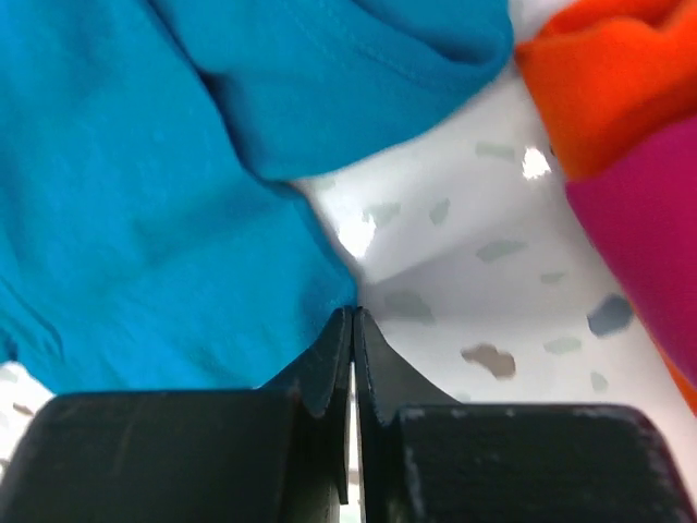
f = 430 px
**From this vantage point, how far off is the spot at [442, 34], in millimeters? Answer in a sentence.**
In this image, the depth of the spot at [442, 34] is roughly 97 millimeters.

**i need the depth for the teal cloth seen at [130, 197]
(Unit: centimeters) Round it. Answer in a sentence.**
Seen from the camera, the teal cloth seen at [130, 197] lies at a depth of 14 centimeters.

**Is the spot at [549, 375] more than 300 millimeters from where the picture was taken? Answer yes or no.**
No.

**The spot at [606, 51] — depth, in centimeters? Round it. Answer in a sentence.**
The camera is separated from the spot at [606, 51] by 8 centimeters.

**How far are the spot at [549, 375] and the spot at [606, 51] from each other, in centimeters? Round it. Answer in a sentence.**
Going straight from the spot at [549, 375] to the spot at [606, 51] covers 10 centimeters.

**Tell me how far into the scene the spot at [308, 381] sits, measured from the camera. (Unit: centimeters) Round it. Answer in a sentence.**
The range from the camera to the spot at [308, 381] is 8 centimeters.

